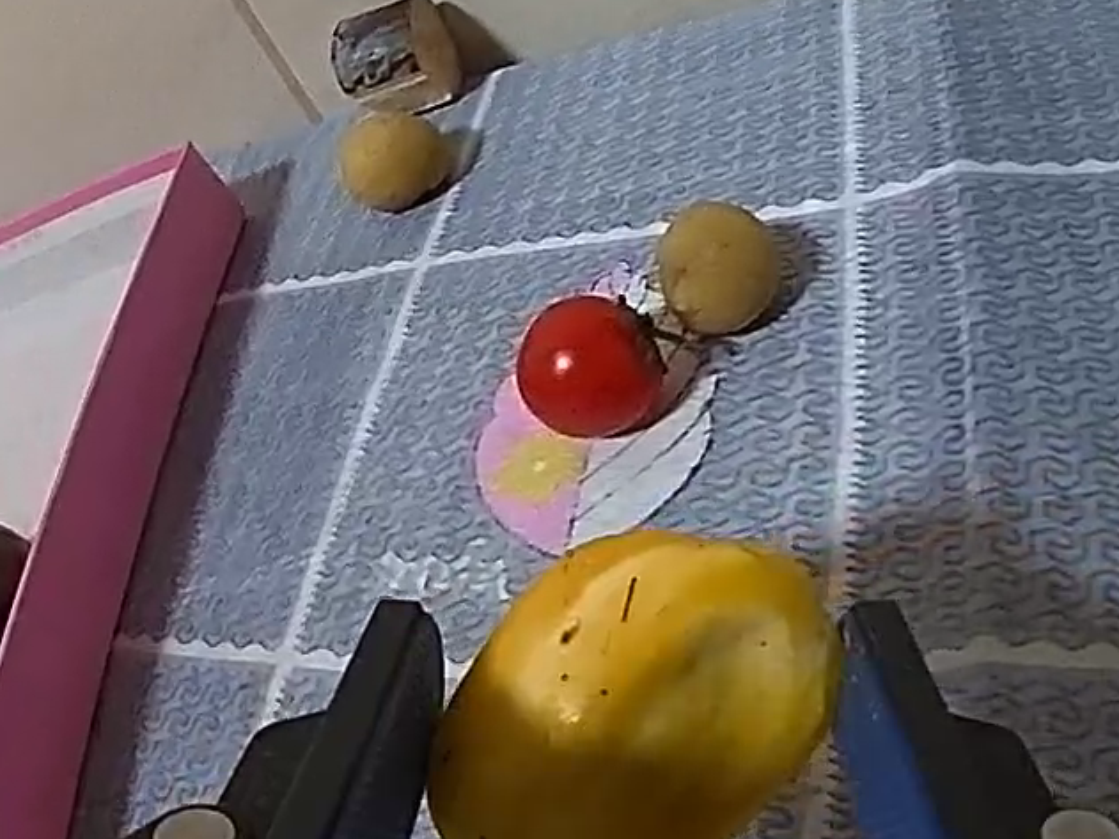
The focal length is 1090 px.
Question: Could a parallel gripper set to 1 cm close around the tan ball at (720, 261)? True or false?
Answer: false

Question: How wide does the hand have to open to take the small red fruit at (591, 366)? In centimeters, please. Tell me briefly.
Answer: The small red fruit at (591, 366) measures 2.7 cm across.

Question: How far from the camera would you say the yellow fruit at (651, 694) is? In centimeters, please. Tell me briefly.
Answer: The z-distance from the camera to the yellow fruit at (651, 694) is 9.9 cm.

